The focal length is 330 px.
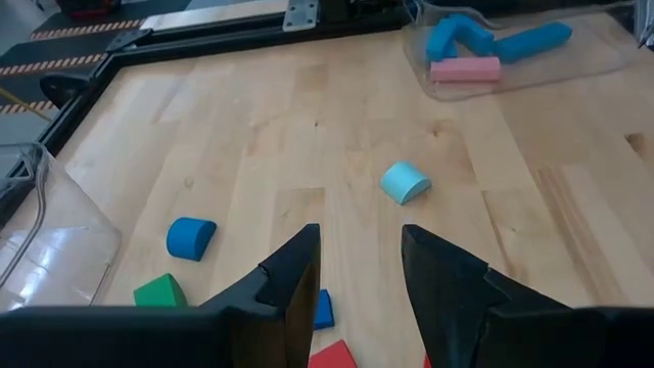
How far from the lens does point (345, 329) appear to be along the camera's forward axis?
237 mm

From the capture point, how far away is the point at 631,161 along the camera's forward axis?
0.290m

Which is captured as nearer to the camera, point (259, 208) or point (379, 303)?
point (379, 303)

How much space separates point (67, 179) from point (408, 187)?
28.1 centimetres

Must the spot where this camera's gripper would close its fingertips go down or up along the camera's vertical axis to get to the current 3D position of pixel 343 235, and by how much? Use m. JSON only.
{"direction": "down", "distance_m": 0.022}

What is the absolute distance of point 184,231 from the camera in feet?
0.940

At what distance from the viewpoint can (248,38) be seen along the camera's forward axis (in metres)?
0.502

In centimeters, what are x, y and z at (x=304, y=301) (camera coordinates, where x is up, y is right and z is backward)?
(-2.6, -0.6, -7.5)

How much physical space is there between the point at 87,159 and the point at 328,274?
0.340m

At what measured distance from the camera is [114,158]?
15.51 inches

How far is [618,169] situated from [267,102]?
0.369m

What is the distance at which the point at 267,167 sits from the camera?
348mm

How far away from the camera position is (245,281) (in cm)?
6.7

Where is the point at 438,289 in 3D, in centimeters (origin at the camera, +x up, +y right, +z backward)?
(-2.4, 2.6, -7.7)

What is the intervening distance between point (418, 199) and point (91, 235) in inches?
12.24

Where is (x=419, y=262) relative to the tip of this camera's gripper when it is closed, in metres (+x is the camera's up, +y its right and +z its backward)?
(-0.001, 0.014, 0.021)

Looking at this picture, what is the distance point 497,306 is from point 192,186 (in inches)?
13.28

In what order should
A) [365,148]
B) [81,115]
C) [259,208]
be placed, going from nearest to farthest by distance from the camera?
1. [259,208]
2. [365,148]
3. [81,115]

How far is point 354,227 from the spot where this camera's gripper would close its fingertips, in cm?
18.0

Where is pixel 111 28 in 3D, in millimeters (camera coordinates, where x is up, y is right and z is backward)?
(1323, -1809, -2721)

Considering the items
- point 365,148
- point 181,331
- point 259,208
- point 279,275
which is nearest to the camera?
point 181,331

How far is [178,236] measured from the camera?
285mm

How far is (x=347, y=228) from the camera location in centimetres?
28.9

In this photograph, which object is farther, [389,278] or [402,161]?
[402,161]

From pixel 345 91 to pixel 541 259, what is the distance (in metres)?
0.275

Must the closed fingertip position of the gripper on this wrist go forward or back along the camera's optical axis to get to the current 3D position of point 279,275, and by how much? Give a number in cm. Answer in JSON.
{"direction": "back", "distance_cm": 4.0}

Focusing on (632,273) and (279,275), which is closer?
(279,275)
